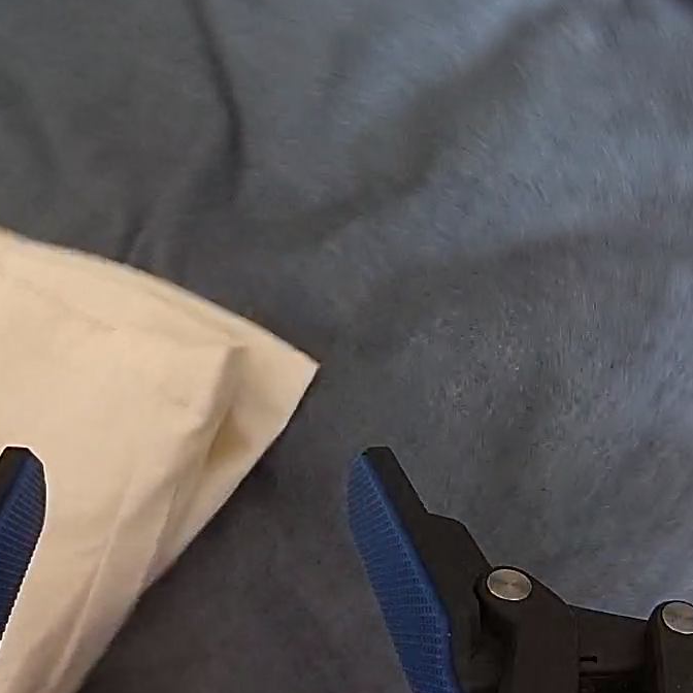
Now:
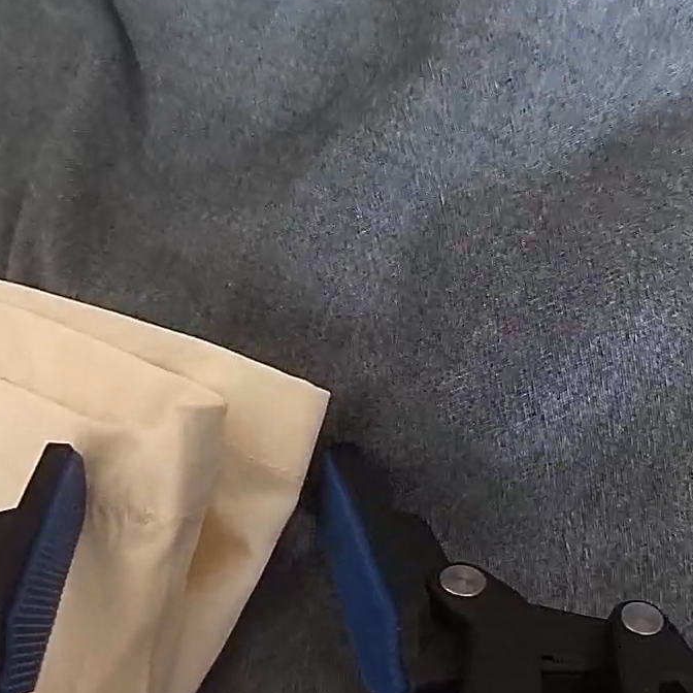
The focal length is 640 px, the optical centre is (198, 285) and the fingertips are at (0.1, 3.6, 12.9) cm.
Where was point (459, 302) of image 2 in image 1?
[404, 322]
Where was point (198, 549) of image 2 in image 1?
[217, 437]
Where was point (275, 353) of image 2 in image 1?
[294, 337]
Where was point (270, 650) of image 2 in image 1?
[252, 523]
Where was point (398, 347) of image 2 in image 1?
[363, 345]
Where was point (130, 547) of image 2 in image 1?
[166, 424]
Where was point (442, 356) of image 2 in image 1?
[389, 353]
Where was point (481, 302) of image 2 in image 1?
[417, 323]
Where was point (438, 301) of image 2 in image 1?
[392, 321]
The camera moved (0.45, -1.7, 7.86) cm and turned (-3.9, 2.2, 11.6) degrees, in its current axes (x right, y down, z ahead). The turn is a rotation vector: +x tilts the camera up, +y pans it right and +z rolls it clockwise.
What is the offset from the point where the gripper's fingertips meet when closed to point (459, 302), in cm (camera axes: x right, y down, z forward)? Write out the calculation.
Match in image 1: (404, 322)
Lens distortion: large, but it has little effect on this depth
With the camera's turn undone = (404, 322) rotated by (3.9, -2.2, -11.6) degrees = (376, 239)
Shift in x = 376 − 459 = -83 px
Pixels from centre = 376 − 198 = 178 px
Depth = (focal length × move right − pixels from centre × move ahead) ÷ shift = (640 × 0.45 − 178 × 7.86) ÷ (-83) = (288 − 1399.08) ÷ (-83) = -1111.08 ÷ (-83) = 13.4 cm
Right of the camera ≈ 5.8 cm
Down from the camera ≈ 0.4 cm
Offset = (right, down, depth) − fingertips = (5.8, 0.4, 13.4) − (0.1, 3.6, 12.9) = (5.7, -3.2, 0.5) cm
Is that point where the fingertips would close? no
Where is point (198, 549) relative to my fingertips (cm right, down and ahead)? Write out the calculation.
Match in image 1: (217, 437)
Lens distortion: large, but it has little effect on this depth
With the camera's turn undone = (217, 437) rotated by (3.9, -2.2, -11.6) degrees = (218, 387)
Shift in y = 387 − 549 = -162 px
Pixels from centre = 387 − 285 = 102 px
Depth = (focal length × move down − pixels from centre × move ahead) ÷ shift = (640 × (-1.7) − 102 × 7.86) ÷ (-162) = (-1088 − 801.72) ÷ (-162) = -1889.72 ÷ (-162) = 11.7 cm
Right of the camera ≈ 0.0 cm
Down from the camera ≈ 5.1 cm
Offset = (right, down, depth) − fingertips = (0.0, 5.1, 11.7) − (0.1, 3.6, 12.9) = (-0.1, 1.5, -1.2) cm
Is that point where the fingertips would close? maybe
